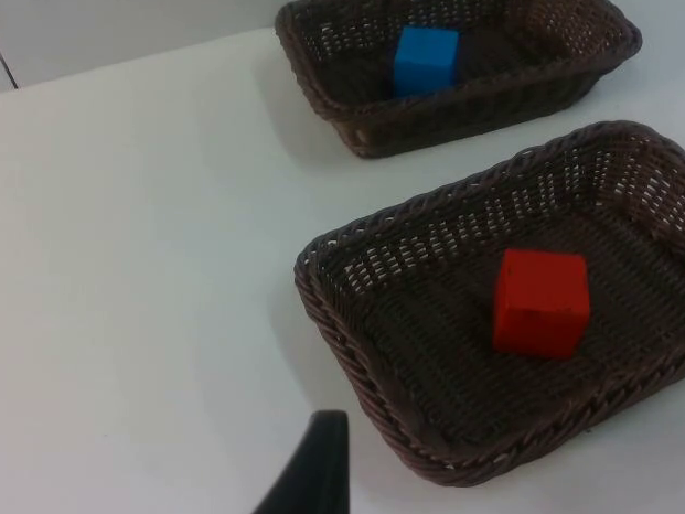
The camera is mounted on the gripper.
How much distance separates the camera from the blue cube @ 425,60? Around 58.1 cm.
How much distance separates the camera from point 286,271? Around 52.4 cm.
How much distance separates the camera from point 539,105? Around 60.6 cm.
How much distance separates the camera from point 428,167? Around 59.3 cm.
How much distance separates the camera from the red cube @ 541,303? Around 41.3 cm.
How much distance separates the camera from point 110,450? Around 43.3 cm.
